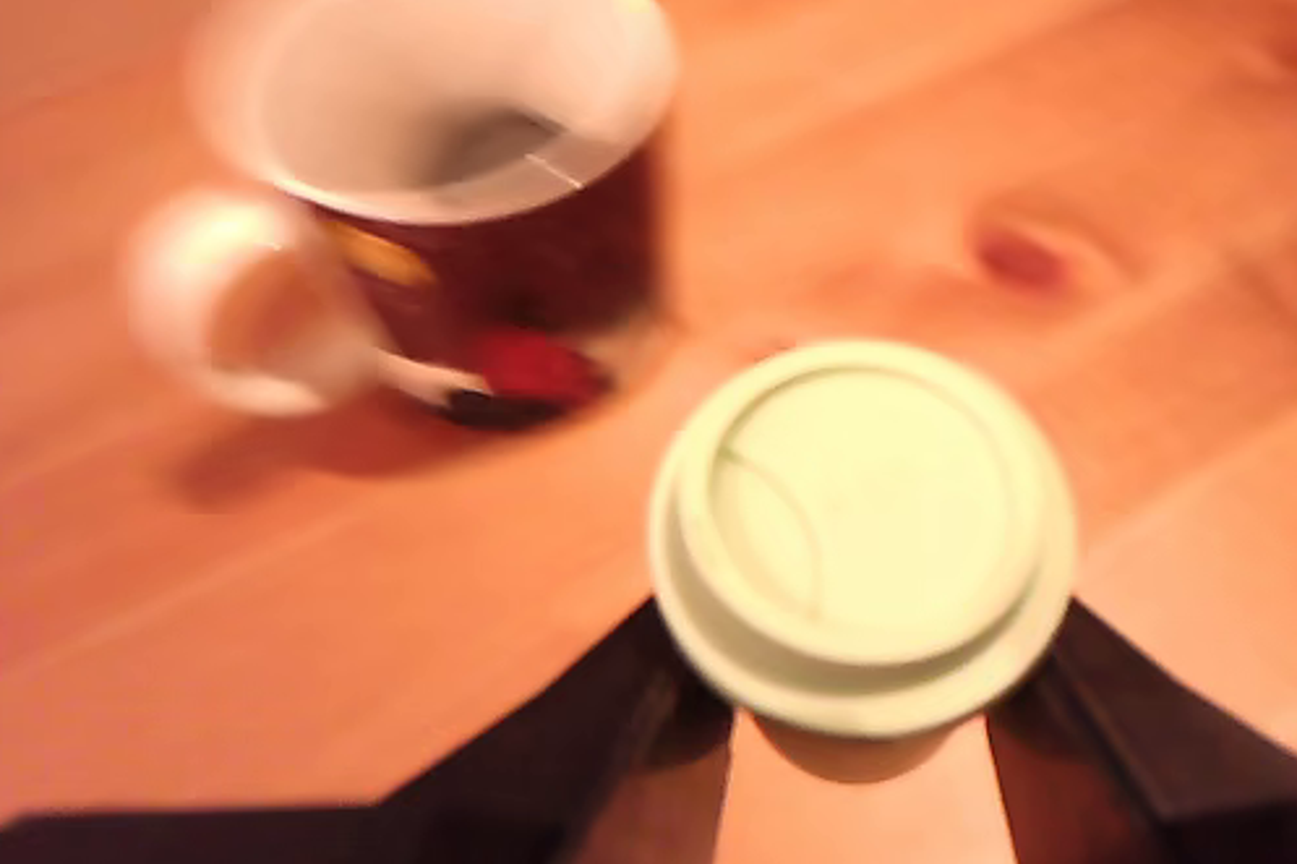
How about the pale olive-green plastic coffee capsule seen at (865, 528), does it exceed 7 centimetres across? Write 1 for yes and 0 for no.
0
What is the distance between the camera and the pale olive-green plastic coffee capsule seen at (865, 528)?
The pale olive-green plastic coffee capsule seen at (865, 528) sits about 9.3 centimetres away.
